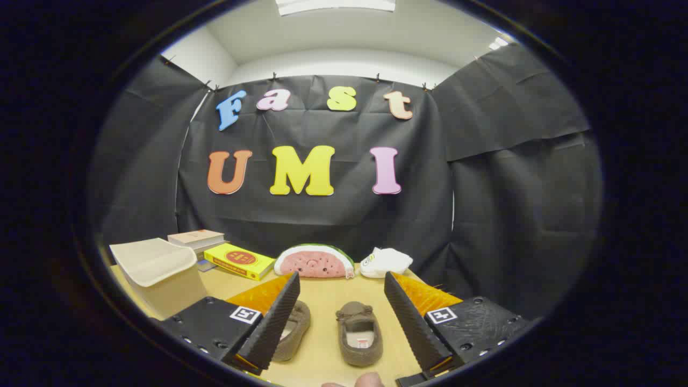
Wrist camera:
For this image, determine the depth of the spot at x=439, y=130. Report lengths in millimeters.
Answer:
963 mm
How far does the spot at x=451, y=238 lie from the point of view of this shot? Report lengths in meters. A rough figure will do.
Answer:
0.89 m
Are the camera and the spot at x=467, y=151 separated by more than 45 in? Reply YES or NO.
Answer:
NO
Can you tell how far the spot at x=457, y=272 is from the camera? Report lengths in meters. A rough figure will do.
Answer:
0.77 m
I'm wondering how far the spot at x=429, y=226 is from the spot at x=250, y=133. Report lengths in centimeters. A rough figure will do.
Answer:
127 cm
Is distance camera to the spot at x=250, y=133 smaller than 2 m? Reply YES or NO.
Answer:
YES
